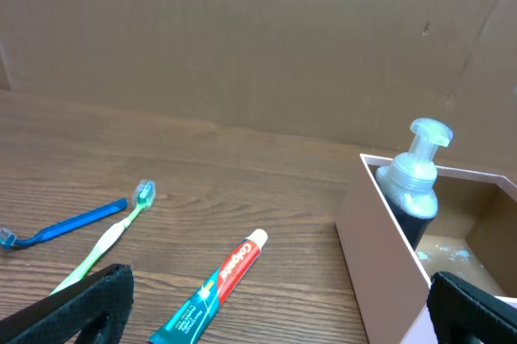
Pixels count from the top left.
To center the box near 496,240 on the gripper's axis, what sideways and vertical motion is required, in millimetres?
253 millimetres to the right and 156 millimetres down.

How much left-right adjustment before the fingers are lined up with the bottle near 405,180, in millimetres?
113 millimetres to the right.

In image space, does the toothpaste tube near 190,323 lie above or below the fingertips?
Below.

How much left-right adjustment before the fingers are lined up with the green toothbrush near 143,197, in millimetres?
153 millimetres to the left.

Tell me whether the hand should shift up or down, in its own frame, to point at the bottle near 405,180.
Down.

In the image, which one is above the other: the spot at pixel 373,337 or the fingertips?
The fingertips.

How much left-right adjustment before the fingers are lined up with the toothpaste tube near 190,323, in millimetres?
69 millimetres to the left.

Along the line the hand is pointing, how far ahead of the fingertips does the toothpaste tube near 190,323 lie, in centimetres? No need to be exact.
9 centimetres.

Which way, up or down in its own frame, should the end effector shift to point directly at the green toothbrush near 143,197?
Down.

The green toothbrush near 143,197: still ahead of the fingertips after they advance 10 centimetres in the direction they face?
Yes.

